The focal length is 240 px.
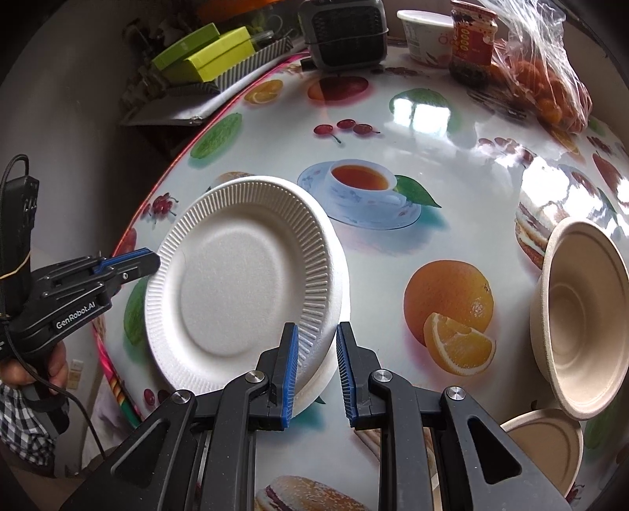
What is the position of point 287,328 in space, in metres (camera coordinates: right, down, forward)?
(-0.013, 0.030, 0.117)

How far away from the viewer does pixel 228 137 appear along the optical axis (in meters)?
0.27

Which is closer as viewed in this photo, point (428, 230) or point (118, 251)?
point (428, 230)

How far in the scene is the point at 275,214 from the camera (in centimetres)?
16.6

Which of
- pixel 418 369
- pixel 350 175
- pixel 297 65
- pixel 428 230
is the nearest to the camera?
pixel 418 369

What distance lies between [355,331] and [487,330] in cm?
9.2

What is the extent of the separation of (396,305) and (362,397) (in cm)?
9.1

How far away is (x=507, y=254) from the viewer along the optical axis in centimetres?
14.0

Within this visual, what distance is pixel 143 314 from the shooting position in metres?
0.21

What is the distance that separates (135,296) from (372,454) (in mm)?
276

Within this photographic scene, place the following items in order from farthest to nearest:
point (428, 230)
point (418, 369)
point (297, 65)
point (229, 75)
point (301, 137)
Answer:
point (229, 75) > point (297, 65) > point (301, 137) > point (428, 230) > point (418, 369)

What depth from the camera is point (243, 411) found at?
0.06 meters

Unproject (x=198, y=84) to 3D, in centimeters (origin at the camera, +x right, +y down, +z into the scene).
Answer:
(-24.5, -38.9, 36.2)

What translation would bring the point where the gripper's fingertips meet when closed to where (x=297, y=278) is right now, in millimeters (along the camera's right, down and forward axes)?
(-12, -30, 20)

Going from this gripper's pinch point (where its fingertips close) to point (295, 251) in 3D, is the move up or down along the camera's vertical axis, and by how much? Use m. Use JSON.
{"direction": "up", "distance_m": 0.046}

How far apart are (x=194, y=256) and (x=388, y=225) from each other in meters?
0.16

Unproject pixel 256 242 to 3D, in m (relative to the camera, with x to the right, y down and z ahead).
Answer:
(-0.041, -0.018, 0.170)

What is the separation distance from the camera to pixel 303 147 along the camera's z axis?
226 mm

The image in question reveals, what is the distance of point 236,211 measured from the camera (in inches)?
7.14

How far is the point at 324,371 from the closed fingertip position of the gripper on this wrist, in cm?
2.4

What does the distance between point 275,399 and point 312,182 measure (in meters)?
0.18

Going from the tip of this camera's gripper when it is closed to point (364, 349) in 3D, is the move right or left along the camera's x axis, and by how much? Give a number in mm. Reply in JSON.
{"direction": "right", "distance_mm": 20}

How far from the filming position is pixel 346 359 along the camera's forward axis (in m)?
0.09

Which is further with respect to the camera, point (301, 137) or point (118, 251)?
point (118, 251)

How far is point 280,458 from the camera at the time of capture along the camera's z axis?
0.13 m

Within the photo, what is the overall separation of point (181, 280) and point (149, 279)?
0.105ft

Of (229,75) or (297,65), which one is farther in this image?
(229,75)
